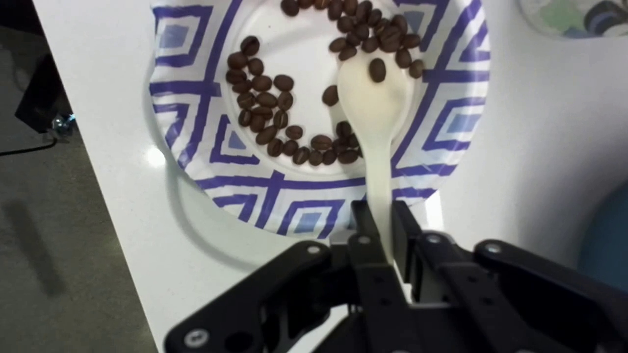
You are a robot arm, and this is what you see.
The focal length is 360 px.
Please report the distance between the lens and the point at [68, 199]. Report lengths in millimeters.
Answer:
1128 millimeters
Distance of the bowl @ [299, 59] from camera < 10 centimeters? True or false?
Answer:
False
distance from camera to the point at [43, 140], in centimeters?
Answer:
108.1 centimeters
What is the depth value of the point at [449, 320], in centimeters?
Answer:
9.1 centimeters
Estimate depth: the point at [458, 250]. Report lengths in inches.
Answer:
4.8 inches
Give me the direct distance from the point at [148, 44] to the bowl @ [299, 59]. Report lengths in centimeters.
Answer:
7.9 centimeters
